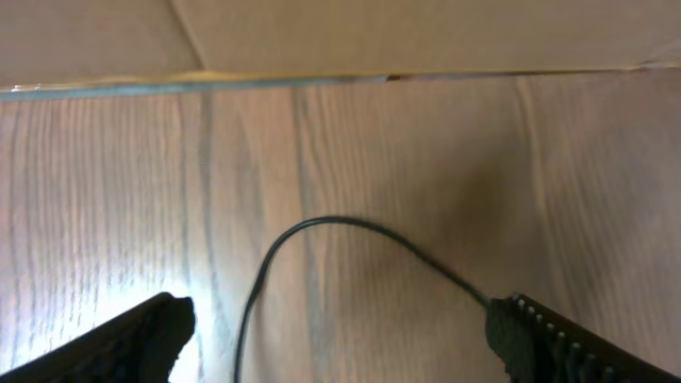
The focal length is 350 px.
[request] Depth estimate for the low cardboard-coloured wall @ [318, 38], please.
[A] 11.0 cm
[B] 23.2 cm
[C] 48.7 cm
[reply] B
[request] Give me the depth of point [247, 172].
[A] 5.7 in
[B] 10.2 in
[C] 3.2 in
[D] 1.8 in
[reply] B
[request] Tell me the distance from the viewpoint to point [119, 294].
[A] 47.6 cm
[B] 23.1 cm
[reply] B
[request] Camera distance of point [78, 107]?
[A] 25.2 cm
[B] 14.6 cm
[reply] A
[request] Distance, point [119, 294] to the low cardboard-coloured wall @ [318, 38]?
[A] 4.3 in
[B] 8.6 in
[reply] B
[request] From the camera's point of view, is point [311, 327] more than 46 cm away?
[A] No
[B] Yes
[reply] A
